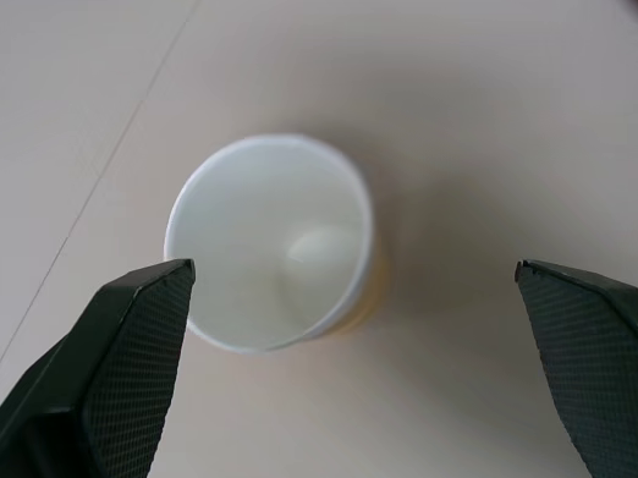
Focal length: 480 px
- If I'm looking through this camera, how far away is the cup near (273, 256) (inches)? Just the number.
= 9.1
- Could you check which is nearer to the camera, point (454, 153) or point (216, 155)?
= point (216, 155)
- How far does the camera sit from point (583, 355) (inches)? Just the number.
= 3.2
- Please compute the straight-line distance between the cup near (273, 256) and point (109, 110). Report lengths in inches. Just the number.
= 7.0
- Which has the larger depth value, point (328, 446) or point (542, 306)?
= point (328, 446)
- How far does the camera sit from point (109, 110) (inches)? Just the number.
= 12.6
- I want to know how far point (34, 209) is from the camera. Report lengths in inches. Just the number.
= 12.9
